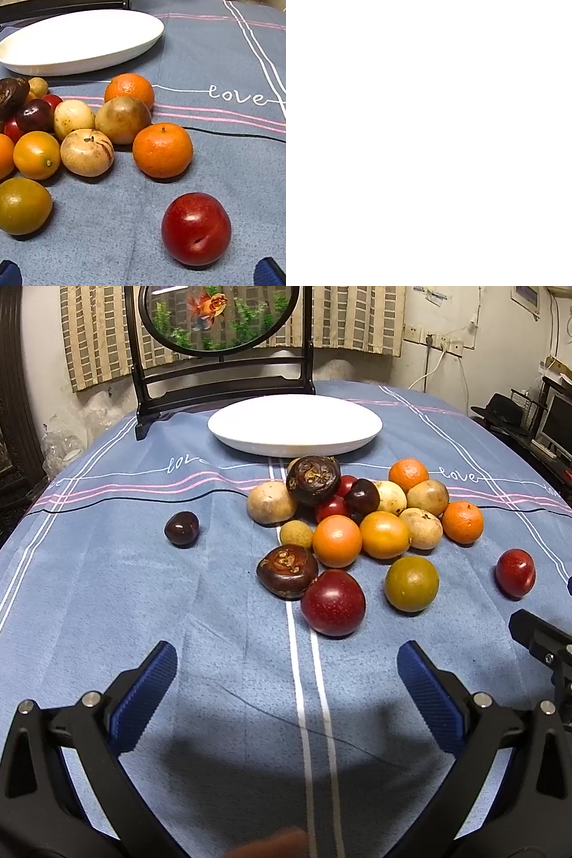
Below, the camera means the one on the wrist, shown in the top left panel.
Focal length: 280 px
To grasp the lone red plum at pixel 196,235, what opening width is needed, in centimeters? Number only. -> 3.9
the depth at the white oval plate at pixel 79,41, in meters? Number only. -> 0.406
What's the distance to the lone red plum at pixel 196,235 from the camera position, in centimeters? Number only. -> 14.3
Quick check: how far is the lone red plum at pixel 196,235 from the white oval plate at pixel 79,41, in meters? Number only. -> 0.386
